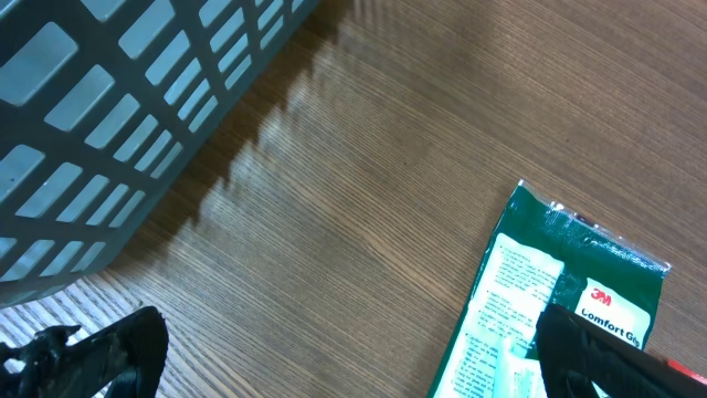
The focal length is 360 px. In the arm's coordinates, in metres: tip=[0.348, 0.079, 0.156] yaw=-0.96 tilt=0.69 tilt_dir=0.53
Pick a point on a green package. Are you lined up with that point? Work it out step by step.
Green package: pixel (556, 260)
Spot straight below the gripper: (336, 298)
Error right in the picture ≈ 0.161 m
Error up in the picture ≈ 0.030 m
Picture right, in the arm's axes = (cos(yaw), sin(yaw)) = (cos(-0.96), sin(-0.96)) = (0.574, -0.819)
Picture up, in the arm's axes = (-sin(yaw), cos(yaw)) = (0.819, 0.574)
Move = error right · picture right + error up · picture up = 0.161 · (0.574, -0.819) + 0.030 · (0.819, 0.574) = (0.117, -0.115) m
Target = tip + move = (0.348, 0.079) + (0.117, -0.115) = (0.465, -0.036) m
Distance to move = √(0.117² + (-0.115)²) = 0.164 m
Lined up (within 0.02 m)? 0.164 ≥ 0.02, so no
